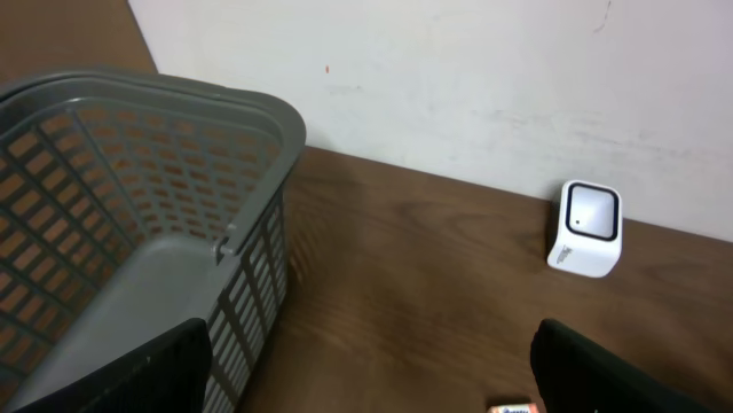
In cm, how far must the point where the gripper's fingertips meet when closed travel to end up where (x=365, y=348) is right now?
41.0

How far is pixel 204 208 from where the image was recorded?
1.631 ft

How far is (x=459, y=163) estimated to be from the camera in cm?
66.2

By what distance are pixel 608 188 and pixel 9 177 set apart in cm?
73.2

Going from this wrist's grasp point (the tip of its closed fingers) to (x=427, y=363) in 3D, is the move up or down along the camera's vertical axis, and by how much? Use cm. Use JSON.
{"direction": "down", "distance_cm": 16.3}

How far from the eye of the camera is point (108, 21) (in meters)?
0.604

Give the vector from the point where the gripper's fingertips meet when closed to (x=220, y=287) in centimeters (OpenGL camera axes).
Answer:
(-9.3, -1.7, -13.9)

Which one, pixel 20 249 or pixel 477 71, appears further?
pixel 477 71

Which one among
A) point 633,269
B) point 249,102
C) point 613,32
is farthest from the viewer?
point 633,269

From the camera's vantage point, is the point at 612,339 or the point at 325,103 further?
the point at 325,103

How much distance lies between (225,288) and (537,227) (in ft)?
1.759

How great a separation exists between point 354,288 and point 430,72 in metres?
0.334

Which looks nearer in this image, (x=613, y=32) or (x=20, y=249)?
(x=20, y=249)

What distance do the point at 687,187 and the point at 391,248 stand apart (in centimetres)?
46.3

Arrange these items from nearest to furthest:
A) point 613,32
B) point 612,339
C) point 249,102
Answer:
1. point 249,102
2. point 613,32
3. point 612,339

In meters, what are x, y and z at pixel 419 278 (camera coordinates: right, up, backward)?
(0.075, -0.104, -0.548)

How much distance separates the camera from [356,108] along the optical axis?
63.8 centimetres

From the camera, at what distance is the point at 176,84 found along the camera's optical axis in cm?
36.4

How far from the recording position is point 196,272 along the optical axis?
0.533 m

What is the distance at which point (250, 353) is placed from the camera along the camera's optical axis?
38.8 cm

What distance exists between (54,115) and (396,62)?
0.421 m

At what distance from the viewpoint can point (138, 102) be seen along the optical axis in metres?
0.380

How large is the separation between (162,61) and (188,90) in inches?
16.76

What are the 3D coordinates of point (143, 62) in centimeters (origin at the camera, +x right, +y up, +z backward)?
(-42.1, 27.1, -69.0)

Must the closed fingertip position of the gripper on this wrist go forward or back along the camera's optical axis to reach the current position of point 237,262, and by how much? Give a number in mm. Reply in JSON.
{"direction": "forward", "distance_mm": 152}

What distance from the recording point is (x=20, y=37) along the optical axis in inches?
19.87

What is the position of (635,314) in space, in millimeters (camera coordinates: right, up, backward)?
(379, -153, -523)
